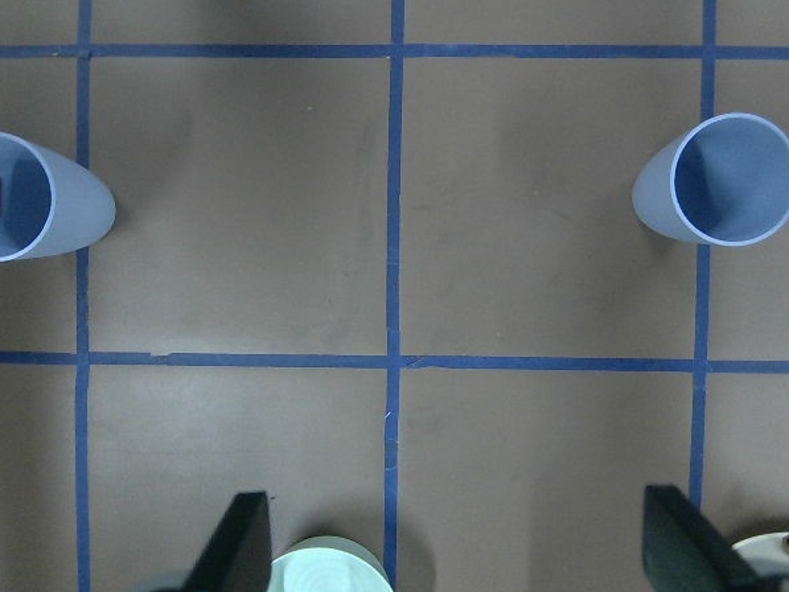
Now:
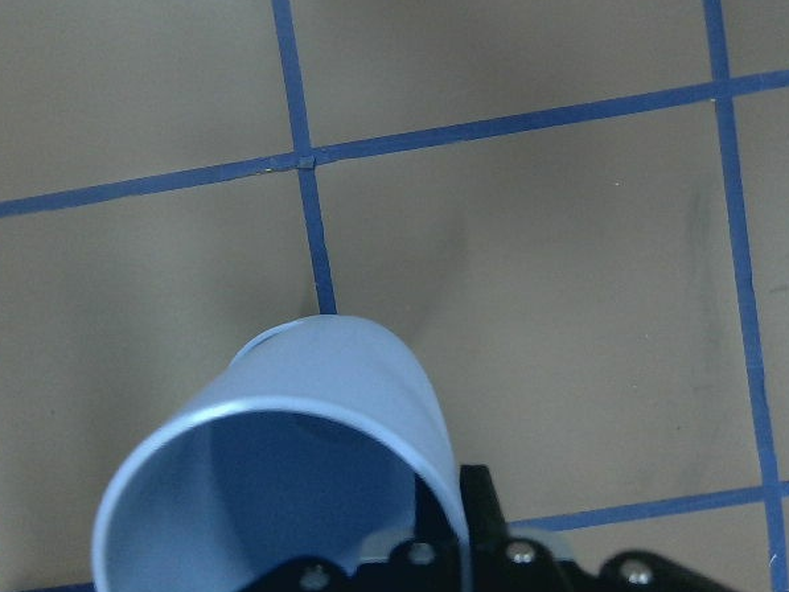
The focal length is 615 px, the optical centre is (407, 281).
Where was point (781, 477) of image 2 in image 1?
[402, 352]
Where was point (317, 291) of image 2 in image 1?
[77, 151]
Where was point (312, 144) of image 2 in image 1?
[91, 41]
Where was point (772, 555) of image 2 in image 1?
[388, 412]
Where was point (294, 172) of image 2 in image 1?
[74, 59]
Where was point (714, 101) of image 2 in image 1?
[389, 58]
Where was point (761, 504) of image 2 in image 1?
[384, 370]
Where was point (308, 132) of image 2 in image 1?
[90, 32]
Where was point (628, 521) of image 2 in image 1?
[282, 366]
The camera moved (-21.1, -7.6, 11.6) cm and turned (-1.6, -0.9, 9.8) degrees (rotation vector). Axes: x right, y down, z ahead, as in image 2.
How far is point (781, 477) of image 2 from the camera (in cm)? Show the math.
In image 1: (402, 352)
Lens distortion: small
Corrected for the turn = (402, 352) rotated by (1.6, 0.9, -9.8) degrees = (422, 334)
Parallax in x = 422 − 781 = -359 px
Pixels from centre = 422 − 407 = 15 px
Depth = (focal length × move right − pixels from centre × move ahead) ÷ parallax = (615 × (-21.1) − 15 × 11.6) ÷ (-359) = (-12976.5 − 174) ÷ (-359) = -13150.5 ÷ (-359) = 36.6 cm
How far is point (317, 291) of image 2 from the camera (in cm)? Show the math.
In image 1: (77, 151)
Lens distortion: small
Corrected for the turn = (77, 151) rotated by (1.6, 0.9, -9.8) degrees = (69, 191)
Parallax in x = 69 − 317 = -248 px
Pixels from centre = 69 − 407 = -338 px
Depth = (focal length × move right − pixels from centre × move ahead) ÷ parallax = (615 × (-21.1) − (-338) × 11.6) ÷ (-248) = (-12976.5 − (-3920.8)) ÷ (-248) = -9055.7 ÷ (-248) = 36.5 cm
